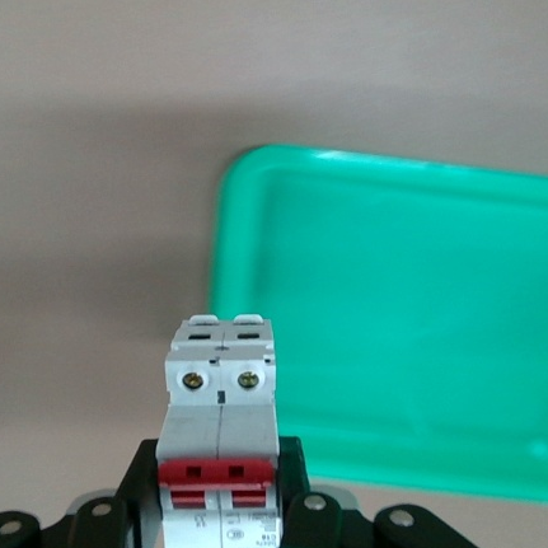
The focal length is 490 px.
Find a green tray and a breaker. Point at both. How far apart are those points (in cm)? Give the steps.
Green tray: at (462, 313), depth ≈ 38.2 cm
Breaker: at (216, 450), depth ≈ 14.5 cm
Gap in the image plane ≈ 17.6 cm
Depth gap = 38.2 − 14.5 = 23.7 cm
Distance = √(gap in the image plane² + depth gap²) = √(17.6² + 23.7²) = 29.5 cm
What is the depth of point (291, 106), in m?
0.333
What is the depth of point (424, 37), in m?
0.315
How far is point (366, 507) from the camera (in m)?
0.455
